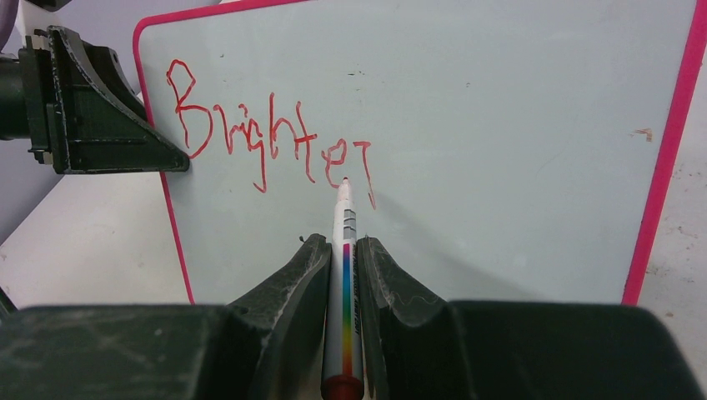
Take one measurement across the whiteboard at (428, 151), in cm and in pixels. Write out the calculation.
Physical size ≈ 30.0 cm
Endpoints: (185, 151), (675, 151)
Size in the image = 675 − 185 = 490 px
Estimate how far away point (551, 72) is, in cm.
15.9
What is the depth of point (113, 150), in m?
0.264
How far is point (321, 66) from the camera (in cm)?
20.8
